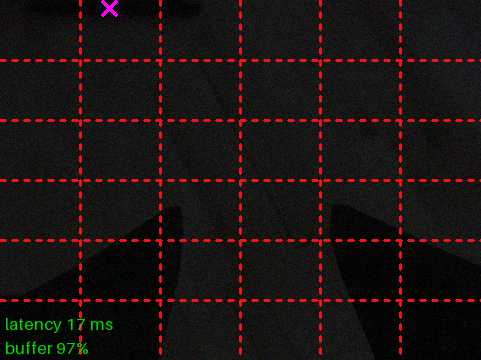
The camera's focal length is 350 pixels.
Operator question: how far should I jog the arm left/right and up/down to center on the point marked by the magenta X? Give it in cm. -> 10.4cm left, then 7.5cm up
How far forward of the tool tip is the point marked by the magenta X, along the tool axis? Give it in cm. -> about 19.6cm
